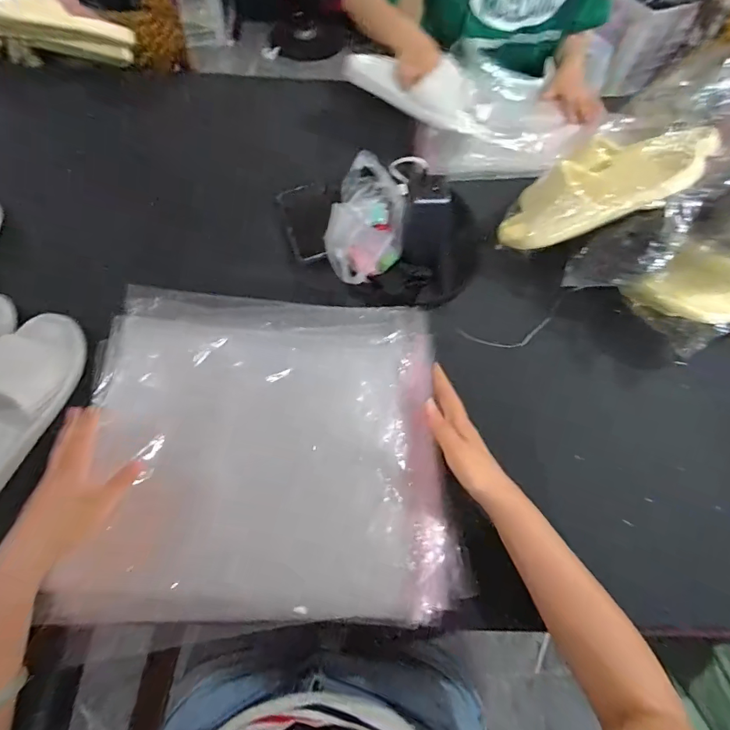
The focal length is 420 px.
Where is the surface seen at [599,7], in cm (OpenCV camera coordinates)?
(52.9, -80.6, 93.7)

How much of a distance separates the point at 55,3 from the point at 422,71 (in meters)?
0.684

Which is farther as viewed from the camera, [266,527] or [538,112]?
[538,112]

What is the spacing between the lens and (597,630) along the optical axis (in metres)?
0.373

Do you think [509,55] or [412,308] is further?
[509,55]

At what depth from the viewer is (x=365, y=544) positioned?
425 mm

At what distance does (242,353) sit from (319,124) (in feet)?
1.994

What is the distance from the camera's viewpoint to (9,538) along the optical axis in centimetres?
36.5

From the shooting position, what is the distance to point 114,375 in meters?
0.478

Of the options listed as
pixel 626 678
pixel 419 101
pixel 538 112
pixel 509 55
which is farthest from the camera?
pixel 509 55

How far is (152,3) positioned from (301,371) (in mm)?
1074

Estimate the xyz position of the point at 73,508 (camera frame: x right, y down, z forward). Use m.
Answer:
(-0.274, 0.134, 0.389)

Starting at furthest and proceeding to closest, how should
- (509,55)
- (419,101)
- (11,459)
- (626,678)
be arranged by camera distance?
(509,55) > (419,101) > (11,459) > (626,678)

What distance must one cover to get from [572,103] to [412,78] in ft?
1.127

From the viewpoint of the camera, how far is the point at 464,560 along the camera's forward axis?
42.8 centimetres

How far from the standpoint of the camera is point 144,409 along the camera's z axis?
46.4 centimetres

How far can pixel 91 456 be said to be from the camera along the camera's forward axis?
41.9 centimetres

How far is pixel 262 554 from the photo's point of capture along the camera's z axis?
0.415m

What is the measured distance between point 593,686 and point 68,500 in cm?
50.7

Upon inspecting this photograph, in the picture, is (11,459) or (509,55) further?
(509,55)

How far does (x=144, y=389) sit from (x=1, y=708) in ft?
0.959

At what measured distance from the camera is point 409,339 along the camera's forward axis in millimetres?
538

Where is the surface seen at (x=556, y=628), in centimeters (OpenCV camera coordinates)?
(18.1, 24.8, 39.1)
